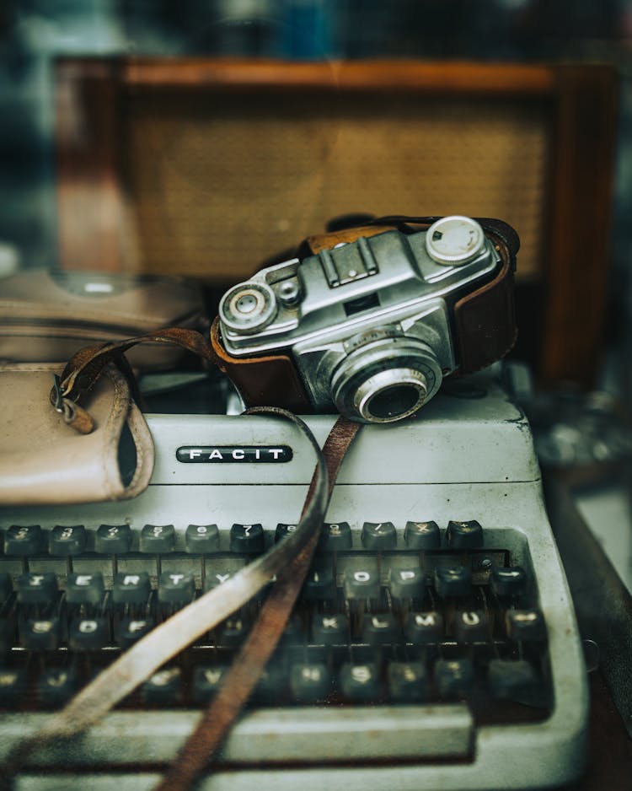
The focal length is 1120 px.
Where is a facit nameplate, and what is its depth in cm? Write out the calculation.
Location: (233, 454)
Endpoints: (175, 454), (292, 454)
Apparent size = 292 - 175 = 117 px
True size: about 5.3 cm
Distance from the camera = focal length * true size / apparent size = 1120 * 5.3 / 117 = 50.7 cm
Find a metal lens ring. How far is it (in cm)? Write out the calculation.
Location: (386, 380)
Endpoints: (333, 398), (438, 363)
Apparent size = sqrt((438 - 333)^2 + (398 - 363)^2) = 111 px
True size: about 4.7 cm
Distance from the camera = focal length * true size / apparent size = 1120 * 4.7 / 111 = 47.4 cm
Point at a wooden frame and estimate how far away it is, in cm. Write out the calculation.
Location: (372, 79)
Endpoints: (61, 121), (608, 197)
Apparent size = sqrt((608 - 61)^2 + (197 - 121)^2) = 552 px
True size: about 36.0 cm
Distance from the camera = focal length * true size / apparent size = 1120 * 36.0 / 552 = 73.0 cm
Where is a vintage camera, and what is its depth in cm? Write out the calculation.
Location: (372, 316)
Endpoints: (226, 362), (511, 276)
Apparent size = sqrt((511 - 226)^2 + (362 - 276)^2) = 298 px
True size: about 12.8 cm
Distance from the camera = focal length * true size / apparent size = 1120 * 12.8 / 298 = 48.1 cm
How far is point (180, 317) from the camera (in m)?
0.568
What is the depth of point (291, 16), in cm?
84.9
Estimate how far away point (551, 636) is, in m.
0.472
